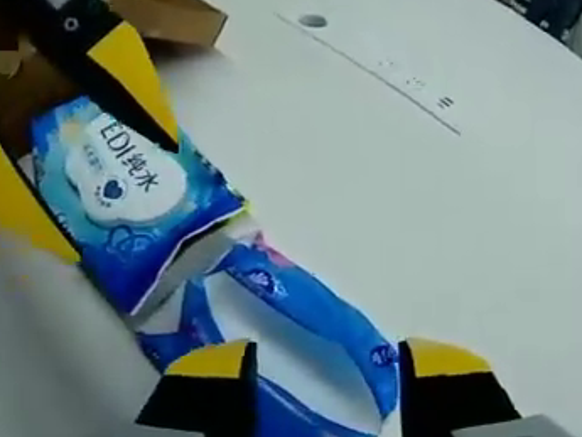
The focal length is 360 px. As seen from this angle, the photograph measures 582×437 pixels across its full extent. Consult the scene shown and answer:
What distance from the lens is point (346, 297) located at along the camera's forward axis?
9.14 inches

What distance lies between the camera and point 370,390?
146mm

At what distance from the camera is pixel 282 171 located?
11.23 inches

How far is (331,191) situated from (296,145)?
5.4 centimetres

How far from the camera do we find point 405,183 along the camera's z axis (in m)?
0.292

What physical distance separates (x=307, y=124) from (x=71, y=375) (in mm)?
282

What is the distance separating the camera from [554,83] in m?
0.450

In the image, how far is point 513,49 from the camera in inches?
19.34

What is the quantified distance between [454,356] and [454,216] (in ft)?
0.690

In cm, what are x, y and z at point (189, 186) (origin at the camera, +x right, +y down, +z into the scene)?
(-6.7, -2.0, 22.6)

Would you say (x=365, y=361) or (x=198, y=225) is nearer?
(x=365, y=361)

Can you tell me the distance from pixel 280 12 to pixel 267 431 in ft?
1.590

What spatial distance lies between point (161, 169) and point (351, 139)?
171mm

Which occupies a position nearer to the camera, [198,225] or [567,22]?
[198,225]

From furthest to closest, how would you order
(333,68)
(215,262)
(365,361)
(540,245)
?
(333,68), (540,245), (215,262), (365,361)

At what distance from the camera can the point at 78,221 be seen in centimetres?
20.3

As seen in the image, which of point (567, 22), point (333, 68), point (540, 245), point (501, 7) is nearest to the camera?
point (540, 245)

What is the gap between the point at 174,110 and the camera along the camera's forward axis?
310 millimetres

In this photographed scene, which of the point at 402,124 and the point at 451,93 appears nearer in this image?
the point at 402,124

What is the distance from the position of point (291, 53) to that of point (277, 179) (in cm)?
18.9

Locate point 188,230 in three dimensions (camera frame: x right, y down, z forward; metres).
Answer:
(-0.060, 0.007, 0.202)

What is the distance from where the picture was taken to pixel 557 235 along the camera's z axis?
277 millimetres

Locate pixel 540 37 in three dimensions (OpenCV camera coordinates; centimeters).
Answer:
(55.0, -39.6, 57.0)
